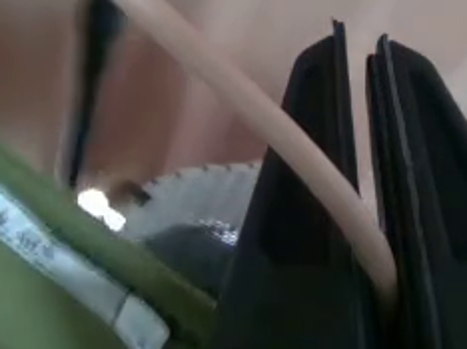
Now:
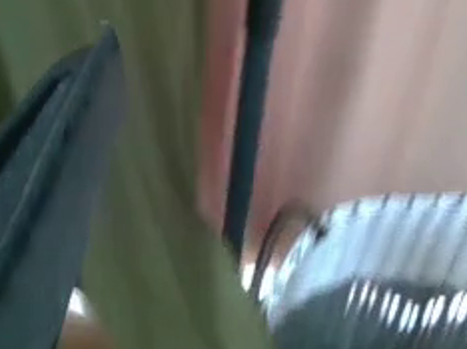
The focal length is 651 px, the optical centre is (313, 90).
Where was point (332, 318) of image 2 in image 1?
hidden
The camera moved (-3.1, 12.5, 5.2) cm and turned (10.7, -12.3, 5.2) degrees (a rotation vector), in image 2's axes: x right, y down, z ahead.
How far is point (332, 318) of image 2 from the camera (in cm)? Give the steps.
In image 1: hidden, so can't triangulate
Depth: about 84.4 cm
